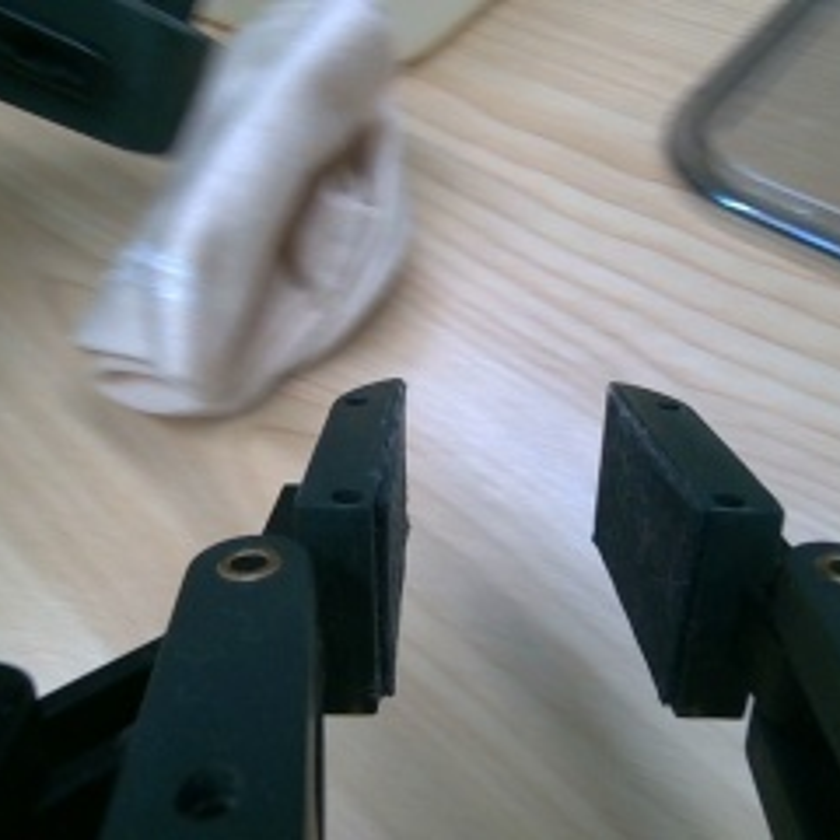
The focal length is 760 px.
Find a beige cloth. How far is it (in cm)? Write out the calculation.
Position in the image: (257, 267)
Endpoints: (175, 166), (391, 275)
Apparent size = √((391 - 175)² + (275 - 166)²) = 242 px
True size ≈ 4.8 cm
Distance from the camera = focal length · true size / apparent size = 760 · 4.8 / 242 = 15.1 cm
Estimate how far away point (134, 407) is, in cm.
16.0
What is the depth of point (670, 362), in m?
0.156
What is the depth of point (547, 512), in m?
0.141
